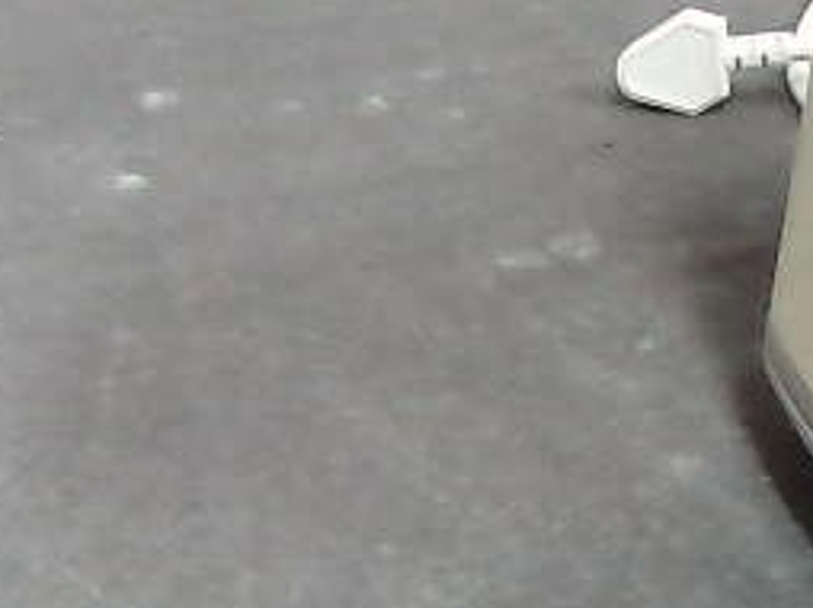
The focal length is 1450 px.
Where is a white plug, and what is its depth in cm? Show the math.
Position in the image: (676, 68)
Endpoints: (694, 11), (729, 83)
Span in pixels = √((729 - 694)² + (83 - 11)²) = 80 px
True span ≈ 2.7 cm
Depth = focal length × true span / span in pixels = 1450 × 2.7 / 80 = 48.9 cm
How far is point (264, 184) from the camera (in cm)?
47.2
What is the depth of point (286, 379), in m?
0.377
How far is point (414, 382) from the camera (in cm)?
37.2
